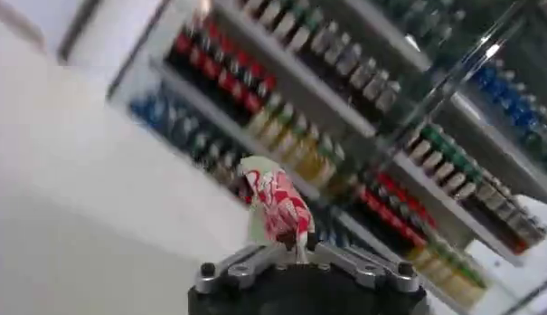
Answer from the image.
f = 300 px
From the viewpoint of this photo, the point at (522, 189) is 1544 mm away.
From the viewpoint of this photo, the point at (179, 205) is 437 mm away.
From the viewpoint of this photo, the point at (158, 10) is 1057 mm away.
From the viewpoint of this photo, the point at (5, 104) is 360 mm away.
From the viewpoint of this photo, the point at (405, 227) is 1346 mm away.
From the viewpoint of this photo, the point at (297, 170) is 1302 mm away.
